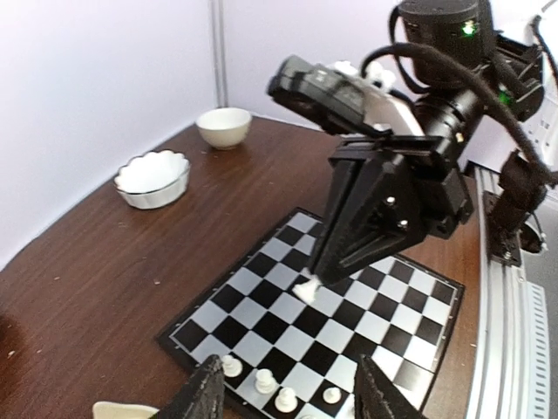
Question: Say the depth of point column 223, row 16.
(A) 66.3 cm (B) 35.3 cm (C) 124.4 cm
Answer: (A)

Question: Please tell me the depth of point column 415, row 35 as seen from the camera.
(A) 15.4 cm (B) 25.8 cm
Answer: (A)

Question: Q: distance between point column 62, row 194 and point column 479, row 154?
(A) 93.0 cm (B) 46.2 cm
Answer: (A)

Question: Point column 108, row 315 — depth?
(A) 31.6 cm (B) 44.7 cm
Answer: (A)

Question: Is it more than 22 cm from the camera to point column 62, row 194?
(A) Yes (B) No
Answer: (A)

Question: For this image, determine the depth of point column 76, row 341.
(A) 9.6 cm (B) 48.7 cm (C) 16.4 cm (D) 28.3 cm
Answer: (D)

